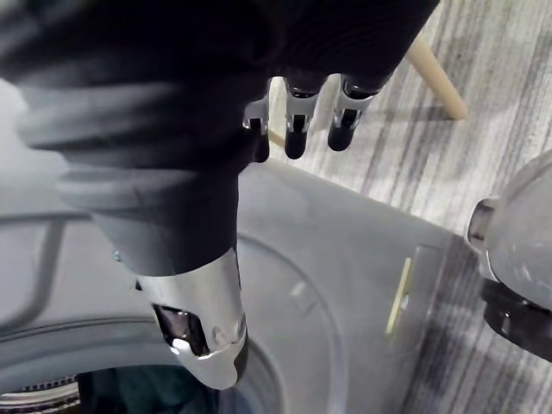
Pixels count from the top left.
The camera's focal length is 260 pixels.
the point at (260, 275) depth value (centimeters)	19.5
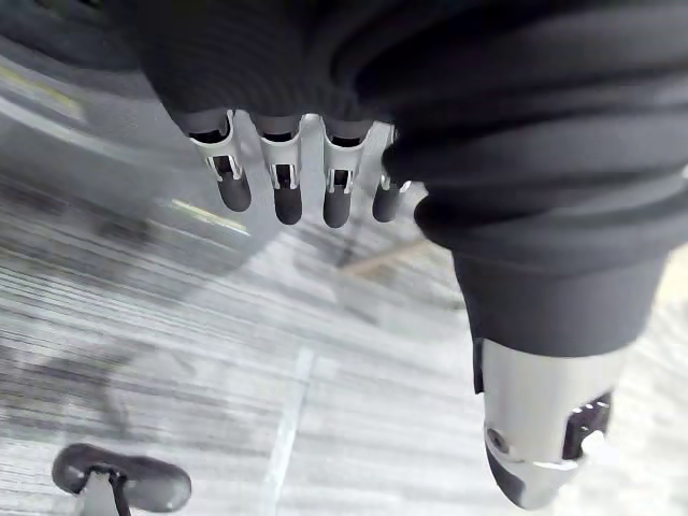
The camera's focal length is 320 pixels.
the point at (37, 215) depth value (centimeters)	45.7
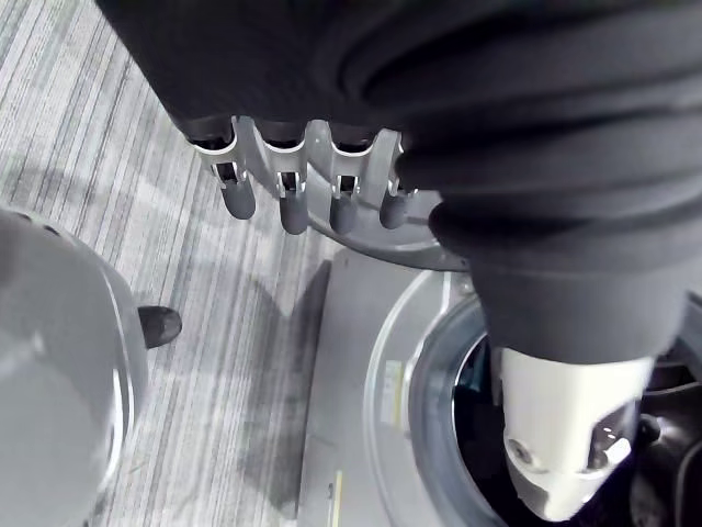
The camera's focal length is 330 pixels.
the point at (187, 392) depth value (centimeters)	57.0
